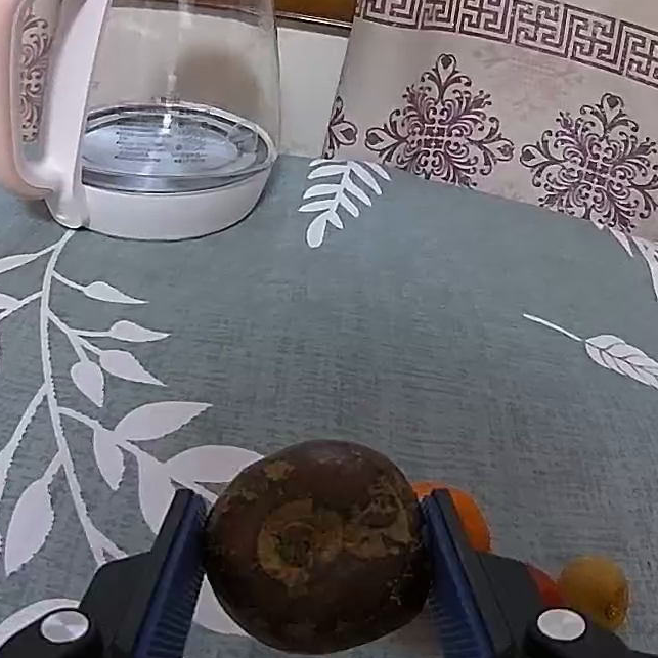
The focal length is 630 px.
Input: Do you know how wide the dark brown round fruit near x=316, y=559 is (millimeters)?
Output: ~40 millimeters
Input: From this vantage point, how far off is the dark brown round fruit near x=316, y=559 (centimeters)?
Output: ~10.3 centimeters
